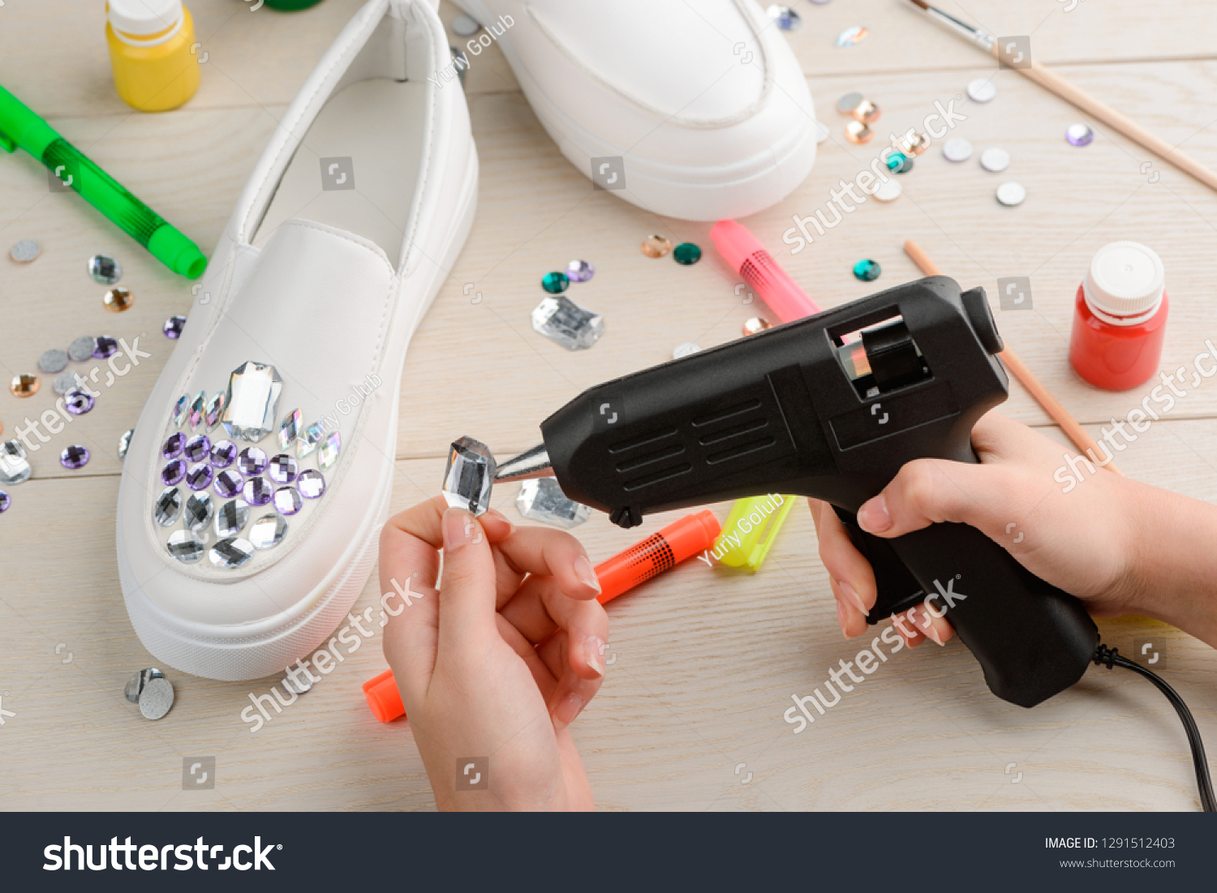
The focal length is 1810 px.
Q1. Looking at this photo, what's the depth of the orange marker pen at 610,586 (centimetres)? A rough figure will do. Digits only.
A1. 59

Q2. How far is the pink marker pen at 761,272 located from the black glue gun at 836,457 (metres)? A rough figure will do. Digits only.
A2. 0.14

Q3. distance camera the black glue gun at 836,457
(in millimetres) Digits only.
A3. 517

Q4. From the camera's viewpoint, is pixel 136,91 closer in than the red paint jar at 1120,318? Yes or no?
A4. no

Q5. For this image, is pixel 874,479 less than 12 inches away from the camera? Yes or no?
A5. no

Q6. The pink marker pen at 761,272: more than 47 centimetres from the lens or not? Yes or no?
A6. yes

